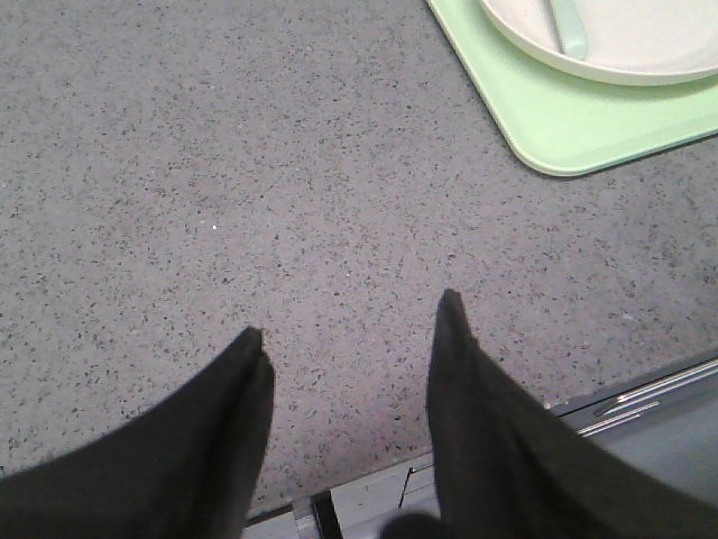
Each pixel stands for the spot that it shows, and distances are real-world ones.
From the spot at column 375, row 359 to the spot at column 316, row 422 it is 4.5 cm.
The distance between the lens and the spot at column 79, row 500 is 6.2 cm.
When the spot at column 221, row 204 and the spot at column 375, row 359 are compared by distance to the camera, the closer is the spot at column 375, row 359.
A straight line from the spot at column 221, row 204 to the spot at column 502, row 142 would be 18.9 cm long.
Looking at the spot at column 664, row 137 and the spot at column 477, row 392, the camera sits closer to the spot at column 477, row 392.
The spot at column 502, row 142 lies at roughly 36.8 cm from the camera.
